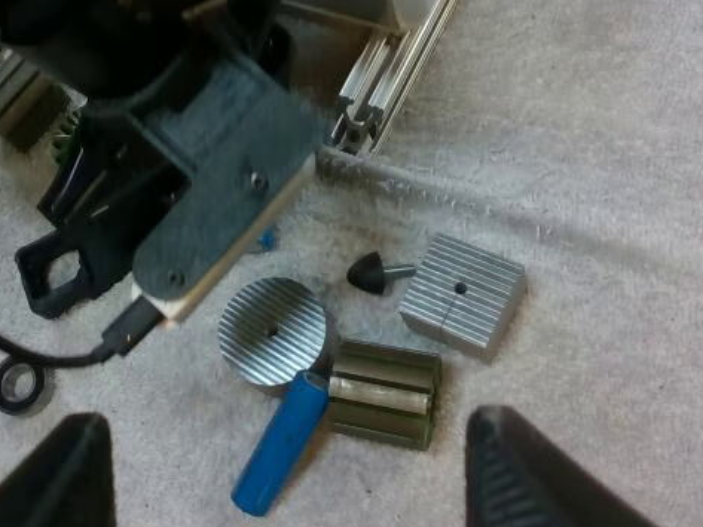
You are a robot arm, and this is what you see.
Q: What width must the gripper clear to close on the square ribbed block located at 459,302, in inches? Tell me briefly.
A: Best guess: 1.6 inches.
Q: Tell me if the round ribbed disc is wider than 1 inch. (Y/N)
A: Y
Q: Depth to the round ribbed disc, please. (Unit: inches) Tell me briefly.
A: Estimated at 15.4 inches.
